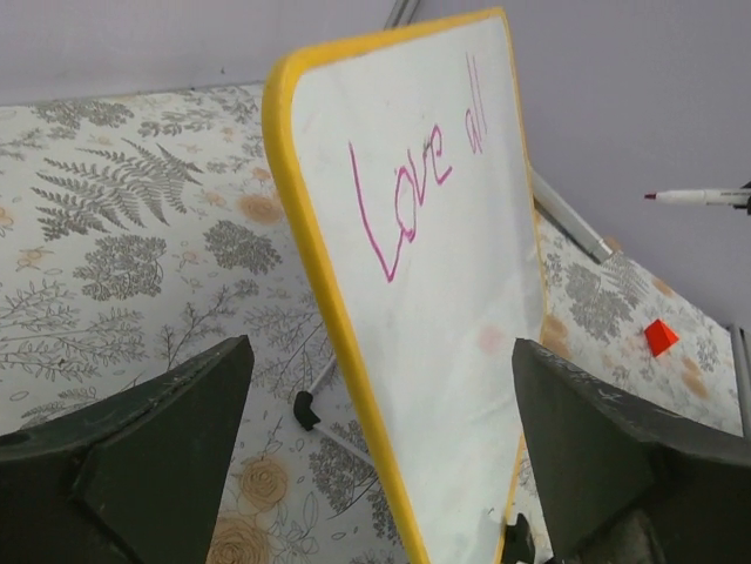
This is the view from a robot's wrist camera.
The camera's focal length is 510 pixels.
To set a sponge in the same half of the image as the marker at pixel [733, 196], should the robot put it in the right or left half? right
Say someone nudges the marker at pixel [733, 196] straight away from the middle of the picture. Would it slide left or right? right
